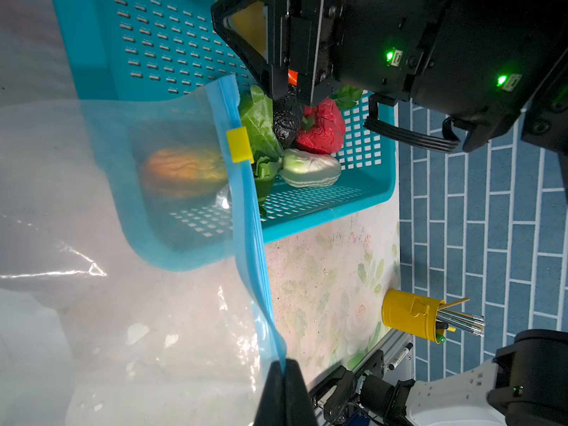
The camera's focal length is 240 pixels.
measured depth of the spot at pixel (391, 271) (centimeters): 62
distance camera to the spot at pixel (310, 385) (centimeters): 40
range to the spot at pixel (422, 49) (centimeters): 13
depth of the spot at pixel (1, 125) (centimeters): 17
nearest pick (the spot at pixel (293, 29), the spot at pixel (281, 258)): spot at pixel (293, 29)
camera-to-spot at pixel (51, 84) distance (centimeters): 19
